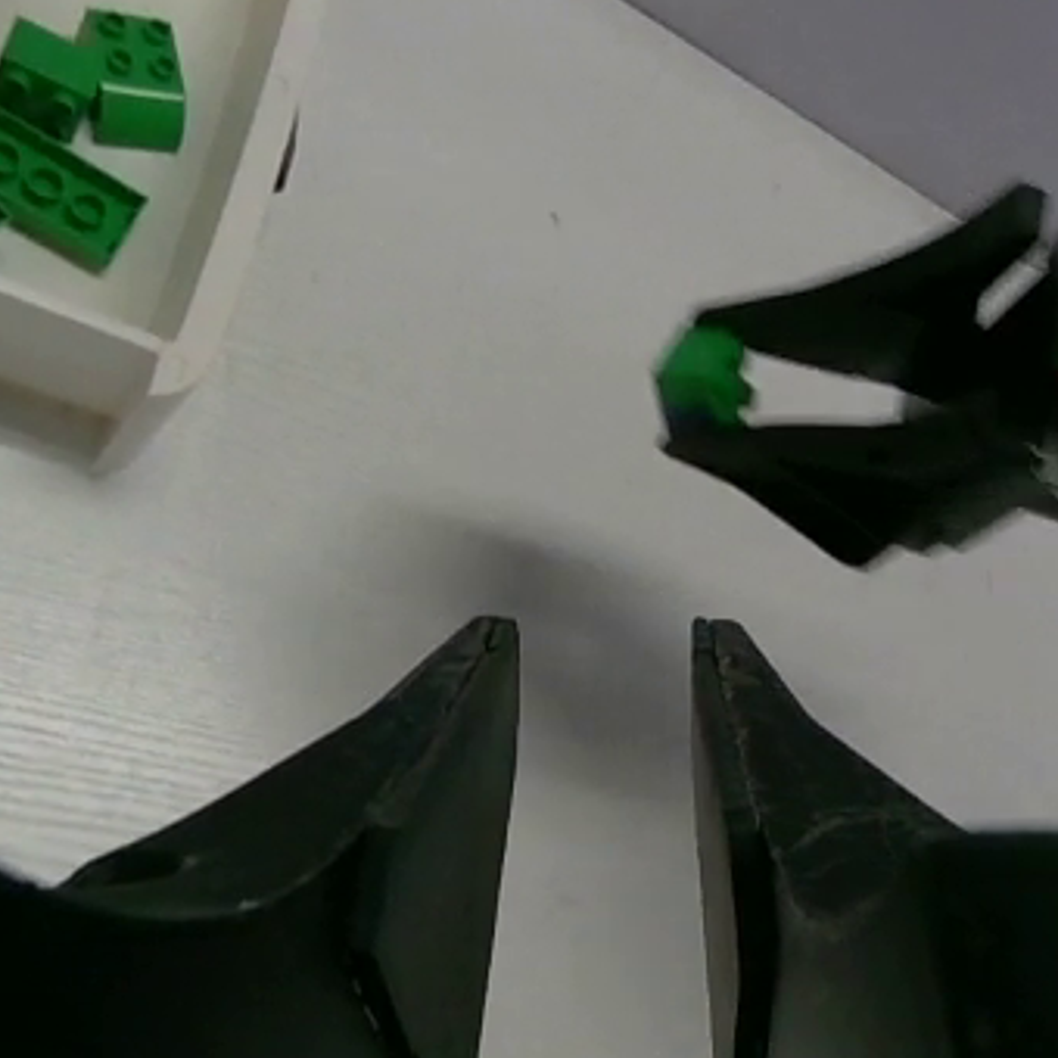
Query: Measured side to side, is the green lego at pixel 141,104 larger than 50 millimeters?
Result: Nope.
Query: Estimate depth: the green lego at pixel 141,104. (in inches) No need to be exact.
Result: 18 inches.
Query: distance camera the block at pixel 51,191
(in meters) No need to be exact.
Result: 0.44 meters.
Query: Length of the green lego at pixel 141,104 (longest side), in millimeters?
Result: 49 millimeters.
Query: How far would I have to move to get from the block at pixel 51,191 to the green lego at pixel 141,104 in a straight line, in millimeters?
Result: 48 millimeters.
